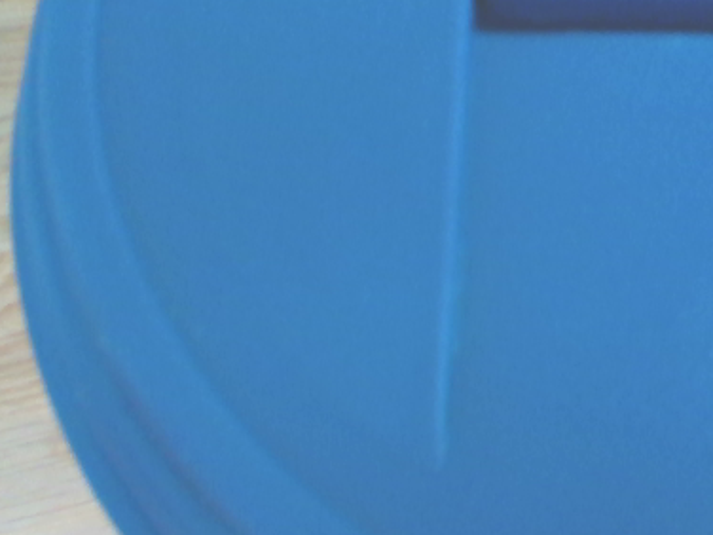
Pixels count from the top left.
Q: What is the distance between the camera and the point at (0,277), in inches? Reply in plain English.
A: 12.8 inches, roughly.
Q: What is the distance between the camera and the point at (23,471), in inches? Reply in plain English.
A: 11.8 inches, roughly.
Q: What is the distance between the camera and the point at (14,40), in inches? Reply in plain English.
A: 14.2 inches, roughly.
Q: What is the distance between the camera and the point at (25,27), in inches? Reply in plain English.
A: 14.3 inches, roughly.
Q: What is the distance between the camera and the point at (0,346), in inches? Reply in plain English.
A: 12.5 inches, roughly.
